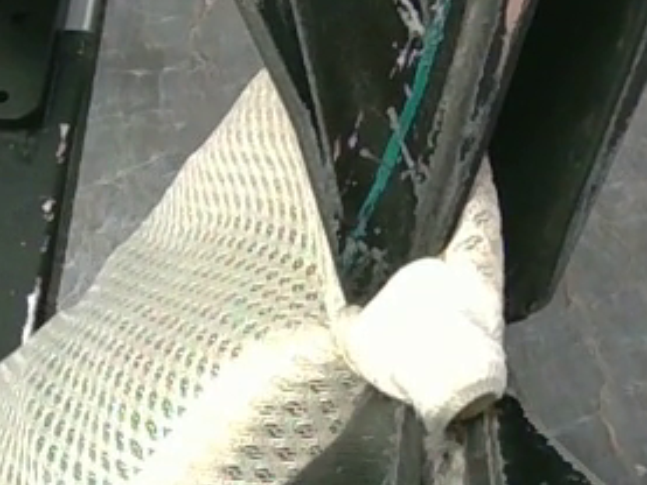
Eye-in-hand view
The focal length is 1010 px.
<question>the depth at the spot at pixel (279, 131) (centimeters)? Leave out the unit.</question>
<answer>18.9</answer>
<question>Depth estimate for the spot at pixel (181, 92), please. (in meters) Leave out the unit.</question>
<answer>0.430</answer>
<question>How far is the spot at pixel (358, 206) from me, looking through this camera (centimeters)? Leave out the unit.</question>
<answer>13.5</answer>
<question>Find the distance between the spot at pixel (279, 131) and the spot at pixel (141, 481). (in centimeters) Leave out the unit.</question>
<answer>6.9</answer>
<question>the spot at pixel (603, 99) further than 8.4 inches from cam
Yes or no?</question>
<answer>No.</answer>
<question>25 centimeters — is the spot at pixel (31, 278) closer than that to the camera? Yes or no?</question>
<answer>No.</answer>
